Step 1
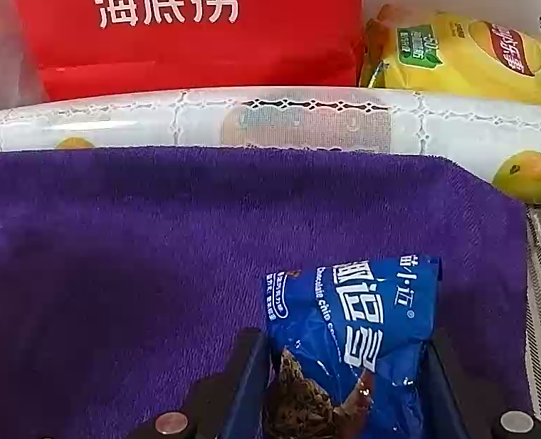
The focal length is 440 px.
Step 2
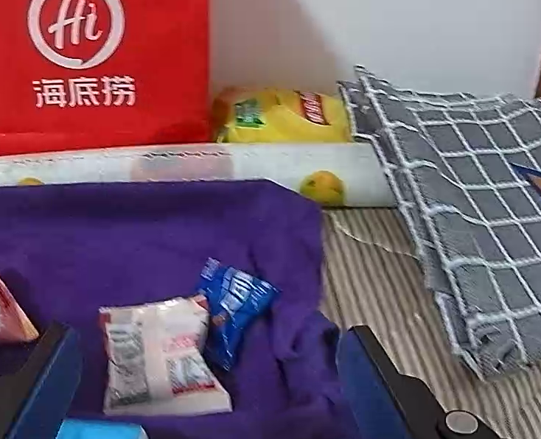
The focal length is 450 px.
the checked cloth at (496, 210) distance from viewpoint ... 35.7 cm
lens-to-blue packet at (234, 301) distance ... 27.1 cm
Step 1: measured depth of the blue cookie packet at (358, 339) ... 10.0 cm
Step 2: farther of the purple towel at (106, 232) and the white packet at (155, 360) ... the purple towel
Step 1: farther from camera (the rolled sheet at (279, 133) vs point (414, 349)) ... the rolled sheet at (279, 133)
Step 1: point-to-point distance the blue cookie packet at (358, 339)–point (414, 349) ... 1.4 cm
